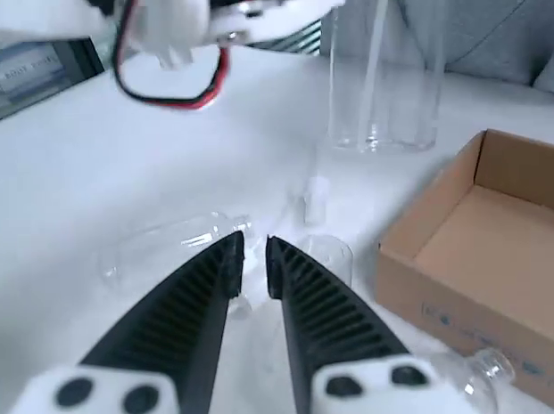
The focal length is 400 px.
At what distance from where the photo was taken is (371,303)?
28.3 cm

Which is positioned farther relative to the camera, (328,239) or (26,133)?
(26,133)

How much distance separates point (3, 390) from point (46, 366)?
0.029m

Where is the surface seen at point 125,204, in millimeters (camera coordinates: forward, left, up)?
(412, 154, 3)

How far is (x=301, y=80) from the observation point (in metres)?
0.595

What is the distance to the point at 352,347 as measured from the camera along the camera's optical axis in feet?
0.296

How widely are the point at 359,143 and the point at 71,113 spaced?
0.445 m

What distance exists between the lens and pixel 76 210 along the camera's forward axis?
415 millimetres

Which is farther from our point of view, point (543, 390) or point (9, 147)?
point (9, 147)

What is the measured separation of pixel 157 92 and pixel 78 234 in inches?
12.90

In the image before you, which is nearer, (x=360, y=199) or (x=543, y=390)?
(x=543, y=390)

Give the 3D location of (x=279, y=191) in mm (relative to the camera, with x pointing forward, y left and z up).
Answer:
(396, -3, 15)

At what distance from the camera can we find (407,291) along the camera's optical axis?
24.9 cm

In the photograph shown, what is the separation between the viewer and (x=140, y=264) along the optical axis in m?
0.341

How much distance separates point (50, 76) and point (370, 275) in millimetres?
640

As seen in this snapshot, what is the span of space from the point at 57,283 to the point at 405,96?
0.417 m

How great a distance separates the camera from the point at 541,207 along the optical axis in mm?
331

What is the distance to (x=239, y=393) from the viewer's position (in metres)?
0.246

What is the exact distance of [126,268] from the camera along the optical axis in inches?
13.38

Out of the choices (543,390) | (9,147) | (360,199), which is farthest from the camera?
(9,147)

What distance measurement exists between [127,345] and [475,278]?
265mm

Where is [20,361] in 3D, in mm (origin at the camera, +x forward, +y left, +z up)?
(281, 178, -108)

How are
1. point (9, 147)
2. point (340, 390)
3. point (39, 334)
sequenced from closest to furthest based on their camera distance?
point (340, 390) → point (39, 334) → point (9, 147)
